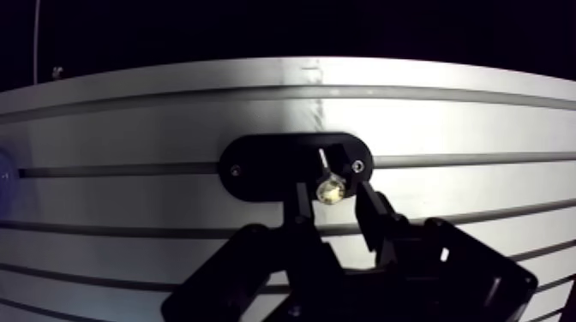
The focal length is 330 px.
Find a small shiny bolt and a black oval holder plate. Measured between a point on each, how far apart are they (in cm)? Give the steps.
Small shiny bolt: at (357, 164), depth ≈ 21.8 cm
Black oval holder plate: at (268, 161), depth ≈ 21.7 cm
Offset across the image ≈ 6.0 cm
Depth offset = 21.8 − 21.7 = 0.1 cm
Distance = √(offset across the image² + depth offset²) = √(6.0² + 0.1²) = 6.0 cm
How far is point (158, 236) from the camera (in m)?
0.240
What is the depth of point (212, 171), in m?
0.232
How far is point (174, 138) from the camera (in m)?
0.224
